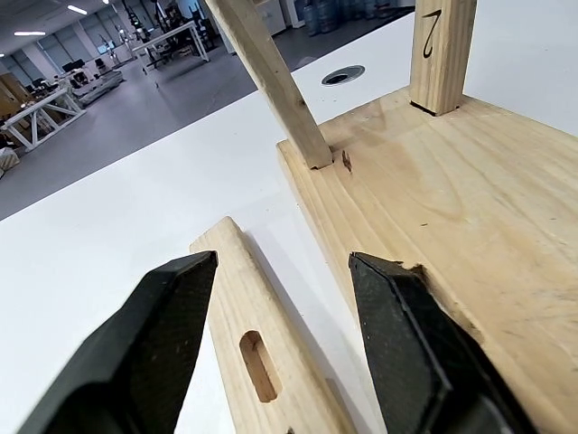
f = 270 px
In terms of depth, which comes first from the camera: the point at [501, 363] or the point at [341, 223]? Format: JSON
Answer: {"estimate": "point at [501, 363]"}
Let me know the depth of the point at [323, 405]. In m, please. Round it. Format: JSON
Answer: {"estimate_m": 0.09}
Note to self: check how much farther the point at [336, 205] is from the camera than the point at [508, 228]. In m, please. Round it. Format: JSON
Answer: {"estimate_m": 0.04}
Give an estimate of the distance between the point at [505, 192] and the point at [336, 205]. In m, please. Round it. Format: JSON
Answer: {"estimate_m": 0.08}
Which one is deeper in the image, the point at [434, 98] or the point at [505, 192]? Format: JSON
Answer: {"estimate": "point at [434, 98]"}
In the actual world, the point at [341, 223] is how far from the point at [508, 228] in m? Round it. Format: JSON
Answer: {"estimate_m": 0.07}
